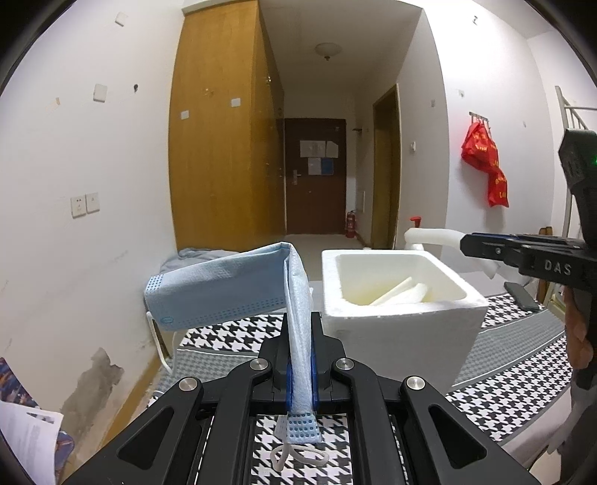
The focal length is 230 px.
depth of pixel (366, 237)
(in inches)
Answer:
126.0in.
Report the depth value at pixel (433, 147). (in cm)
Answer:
133.0cm.
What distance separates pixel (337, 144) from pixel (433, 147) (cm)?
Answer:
251.1cm.
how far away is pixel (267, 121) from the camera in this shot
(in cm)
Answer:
180.0cm.
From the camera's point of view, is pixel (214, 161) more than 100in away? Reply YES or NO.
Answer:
NO.
